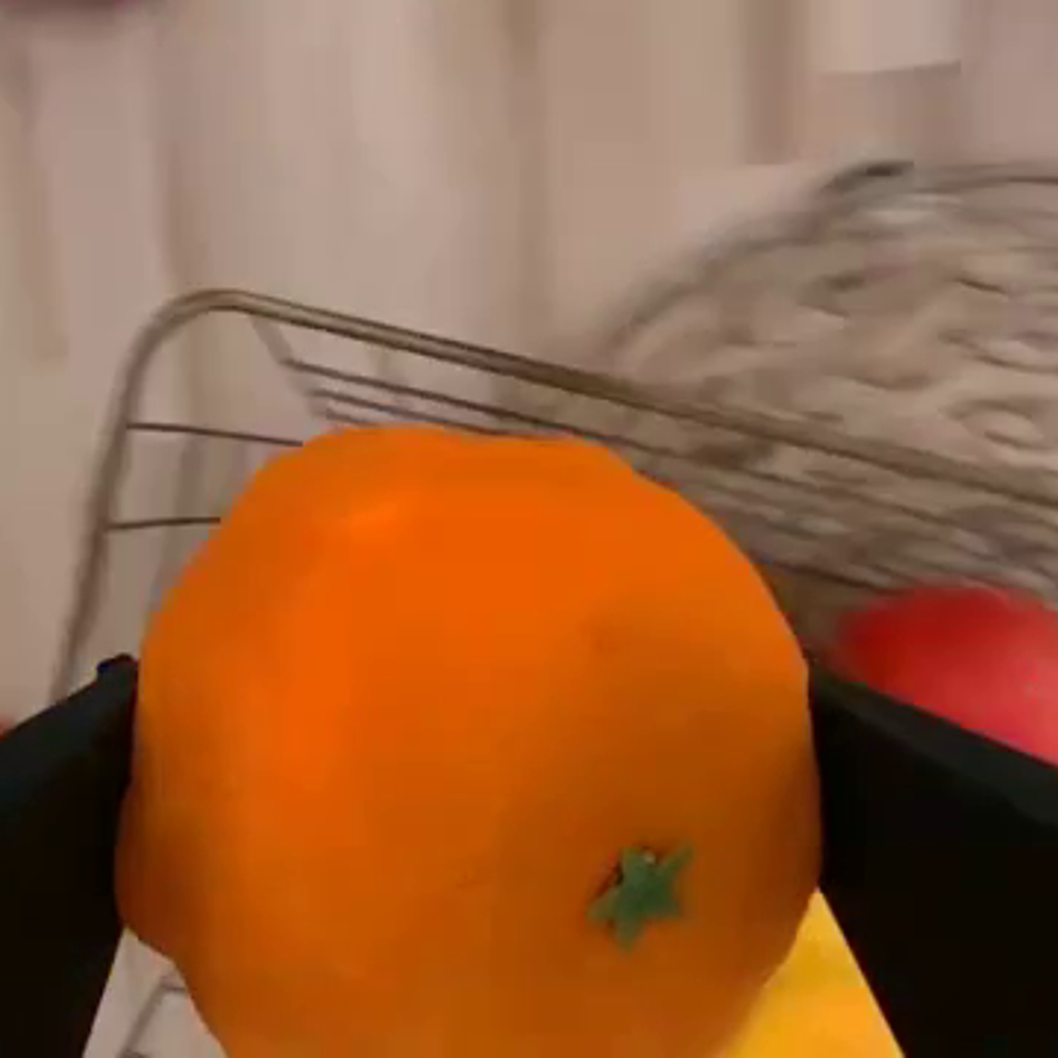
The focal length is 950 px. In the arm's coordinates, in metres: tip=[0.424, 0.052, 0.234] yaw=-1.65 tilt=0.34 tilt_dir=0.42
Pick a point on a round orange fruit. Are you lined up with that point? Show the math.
Round orange fruit: at (468, 733)
Spot straight below the gripper: (485, 693)
Offset right in the picture ≈ 0.001 m
Offset up in the picture ≈ 0.004 m
Picture right, in the arm's axes = (cos(yaw), sin(yaw)) = (cos(-1.65), sin(-1.65)) = (-0.079, -0.997)
Picture up, in the arm's axes = (-sin(yaw), cos(yaw)) = (0.997, -0.079)
Move = offset right * picture right + offset up * picture up = 0.001 * (-0.079, -0.997) + 0.004 * (0.997, -0.079) = (0.004, -0.001) m
New position = tip + move = (0.424, 0.052) + (0.004, -0.001) = (0.428, 0.051) m
Distance to move = sqrt(0.004^2 + (-0.001)^2) = 0.004 m
Lined up (within 0.02 m)? 0.004 < 0.02, so yes
